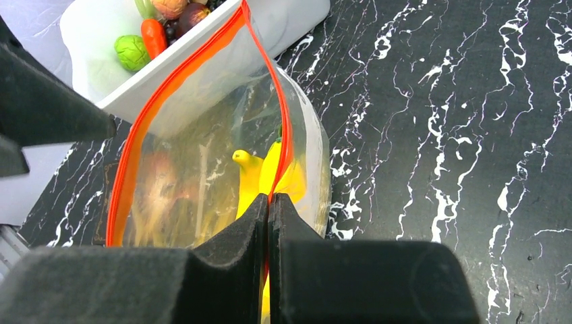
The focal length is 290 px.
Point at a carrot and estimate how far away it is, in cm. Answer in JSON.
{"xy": [154, 36], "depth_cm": 52.9}
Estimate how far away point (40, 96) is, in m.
0.18
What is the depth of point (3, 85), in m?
0.17
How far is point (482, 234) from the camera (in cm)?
30.3
